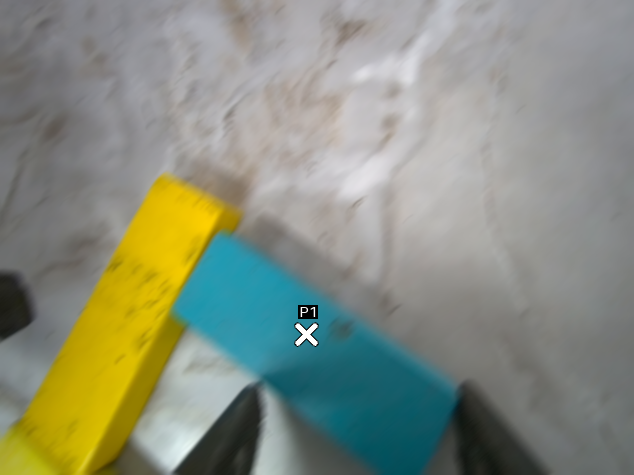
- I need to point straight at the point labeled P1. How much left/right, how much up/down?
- left 1.7 centimeters, up 1.9 centimeters
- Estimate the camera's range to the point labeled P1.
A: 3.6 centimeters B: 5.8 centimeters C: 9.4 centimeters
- C
